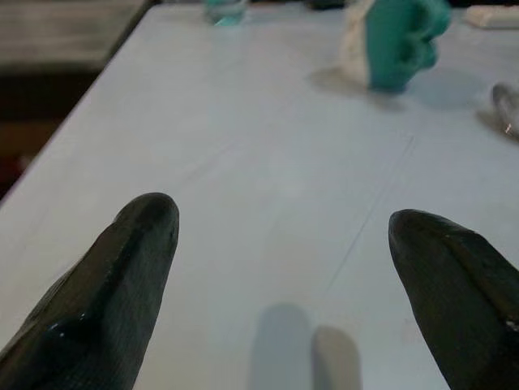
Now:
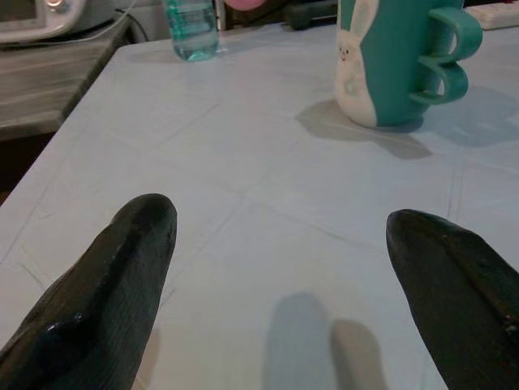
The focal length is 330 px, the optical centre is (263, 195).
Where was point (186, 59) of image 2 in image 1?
[214, 24]
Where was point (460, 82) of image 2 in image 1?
[431, 54]
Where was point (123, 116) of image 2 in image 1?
[161, 62]
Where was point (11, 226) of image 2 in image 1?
[82, 126]
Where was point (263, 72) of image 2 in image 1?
[281, 41]
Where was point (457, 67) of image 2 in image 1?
[431, 42]
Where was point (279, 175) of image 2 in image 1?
[288, 113]
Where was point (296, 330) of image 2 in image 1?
[291, 196]
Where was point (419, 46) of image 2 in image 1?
[407, 24]
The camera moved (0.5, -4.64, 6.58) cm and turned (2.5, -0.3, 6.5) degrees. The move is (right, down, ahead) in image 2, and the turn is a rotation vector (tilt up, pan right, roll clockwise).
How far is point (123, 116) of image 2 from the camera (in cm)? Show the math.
In image 1: (161, 62)
Lens distortion: small
Corrected for the turn = (161, 62) rotated by (-2.5, 0.3, -6.5) degrees = (151, 91)
Disparity in x = 151 - 123 = 28 px
Pixels from centre = 151 - 263 = -112 px
Depth = (focal length * move right - pixels from centre * move ahead) / disparity = (330 * 0.5 - (-112) * 6.58) / 28 = (165 - (-736.96)) / 28 = 901.96 / 28 = 32.2 cm
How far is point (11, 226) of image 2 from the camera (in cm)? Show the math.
In image 1: (82, 126)
Lens distortion: small
Corrected for the turn = (82, 126) rotated by (-2.5, 0.3, -6.5) degrees = (80, 162)
Disparity in x = 80 - 11 = 69 px
Pixels from centre = 80 - 263 = -183 px
Depth = (focal length * move right - pixels from centre * move ahead) / disparity = (330 * 0.5 - (-183) * 6.58) / 69 = (165 - (-1204.14)) / 69 = 1369.14 / 69 = 19.8 cm
